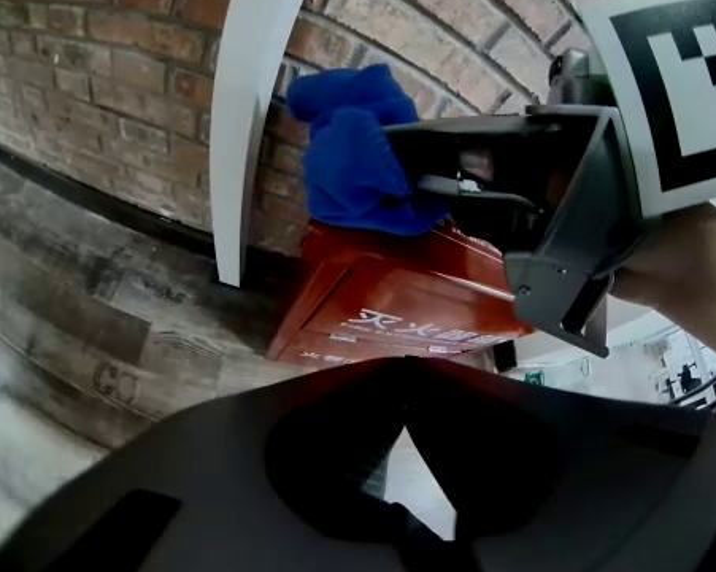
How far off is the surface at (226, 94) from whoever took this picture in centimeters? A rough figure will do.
Relative to the camera, the surface at (226, 94) sits at a depth of 19 cm.
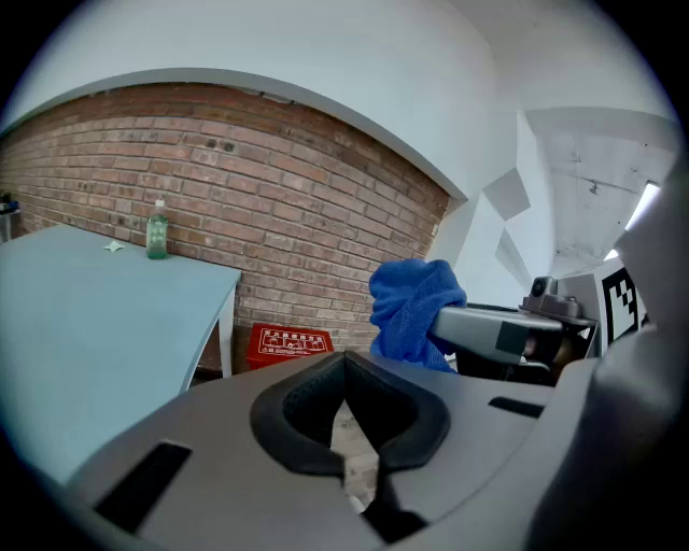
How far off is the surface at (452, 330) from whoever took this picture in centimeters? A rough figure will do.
Relative to the camera, the surface at (452, 330) sits at a depth of 10 cm.
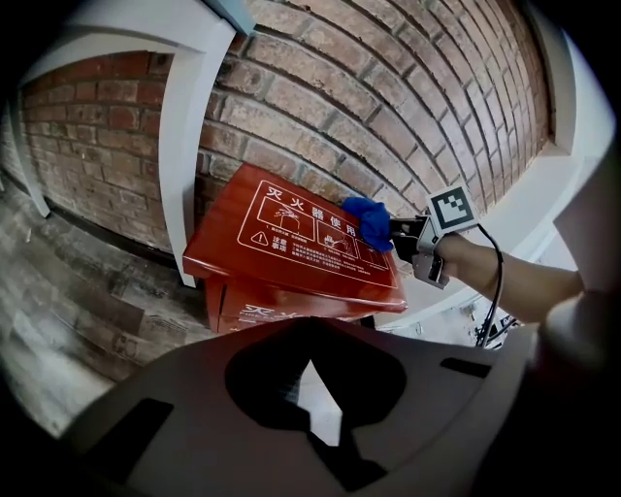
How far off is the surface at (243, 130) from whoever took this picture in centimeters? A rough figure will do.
Relative to the camera, the surface at (243, 130) sits at a depth of 21 cm.
